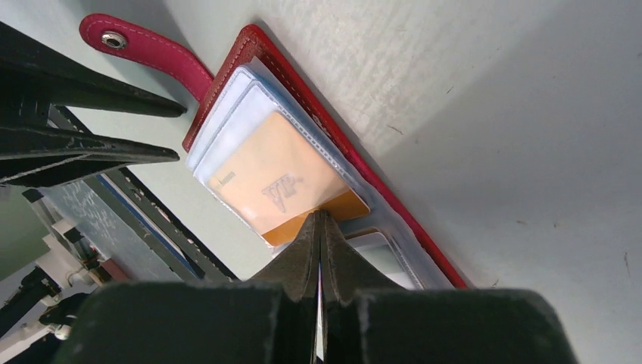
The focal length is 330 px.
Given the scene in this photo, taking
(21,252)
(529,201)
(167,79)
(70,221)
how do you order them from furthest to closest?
(21,252) → (70,221) → (167,79) → (529,201)

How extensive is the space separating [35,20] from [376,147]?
0.843ft

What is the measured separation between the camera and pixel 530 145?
0.285ft

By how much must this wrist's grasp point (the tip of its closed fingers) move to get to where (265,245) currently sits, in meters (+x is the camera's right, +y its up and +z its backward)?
(-0.037, -0.025, -0.068)

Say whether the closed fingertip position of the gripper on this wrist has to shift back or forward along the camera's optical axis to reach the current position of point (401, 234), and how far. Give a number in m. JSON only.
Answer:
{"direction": "back", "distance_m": 0.025}

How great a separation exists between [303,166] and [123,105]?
0.337 ft

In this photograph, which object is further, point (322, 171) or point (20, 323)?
point (20, 323)

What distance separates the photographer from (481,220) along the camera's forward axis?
10.9cm

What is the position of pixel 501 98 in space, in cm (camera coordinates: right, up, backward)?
(4.6, 2.2, -8.4)

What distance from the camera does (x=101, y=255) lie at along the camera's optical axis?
0.713 m

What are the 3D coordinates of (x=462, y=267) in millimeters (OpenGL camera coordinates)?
(54, -33, -126)

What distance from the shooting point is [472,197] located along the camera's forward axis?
0.348ft

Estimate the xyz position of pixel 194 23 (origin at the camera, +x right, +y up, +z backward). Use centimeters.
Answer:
(-5.3, 6.5, -13.3)

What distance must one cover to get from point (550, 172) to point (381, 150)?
51mm

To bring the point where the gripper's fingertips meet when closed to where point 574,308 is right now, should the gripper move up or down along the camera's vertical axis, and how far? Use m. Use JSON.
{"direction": "down", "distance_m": 0.025}

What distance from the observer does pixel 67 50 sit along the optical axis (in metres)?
0.218

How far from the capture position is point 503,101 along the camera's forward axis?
8.5 centimetres

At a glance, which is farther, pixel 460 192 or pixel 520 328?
pixel 460 192

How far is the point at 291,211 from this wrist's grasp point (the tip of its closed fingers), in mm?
15

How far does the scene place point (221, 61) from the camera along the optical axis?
0.137 m

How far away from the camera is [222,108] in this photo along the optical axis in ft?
0.433

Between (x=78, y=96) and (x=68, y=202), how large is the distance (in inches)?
20.23

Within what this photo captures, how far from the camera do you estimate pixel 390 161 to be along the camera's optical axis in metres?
0.117

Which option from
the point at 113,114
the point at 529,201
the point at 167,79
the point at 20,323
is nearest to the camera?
the point at 529,201

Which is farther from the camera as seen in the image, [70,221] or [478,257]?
[70,221]

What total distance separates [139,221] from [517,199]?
35.6 cm

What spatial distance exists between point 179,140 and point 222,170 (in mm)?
59
